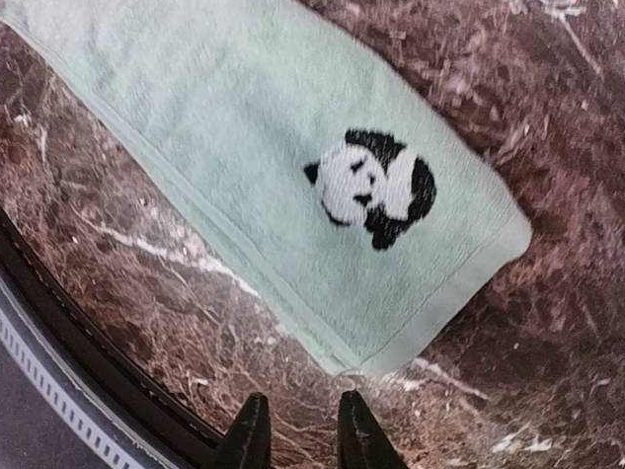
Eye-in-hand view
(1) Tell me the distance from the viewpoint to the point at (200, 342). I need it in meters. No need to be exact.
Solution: 0.18 m.
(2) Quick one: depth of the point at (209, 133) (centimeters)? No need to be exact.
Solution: 17 cm.
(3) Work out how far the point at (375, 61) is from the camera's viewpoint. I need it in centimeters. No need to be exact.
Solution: 15 cm.
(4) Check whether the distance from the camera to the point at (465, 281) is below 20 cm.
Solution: Yep.
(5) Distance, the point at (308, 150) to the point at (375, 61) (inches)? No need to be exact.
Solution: 2 in.
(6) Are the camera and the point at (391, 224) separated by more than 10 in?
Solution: Nope.
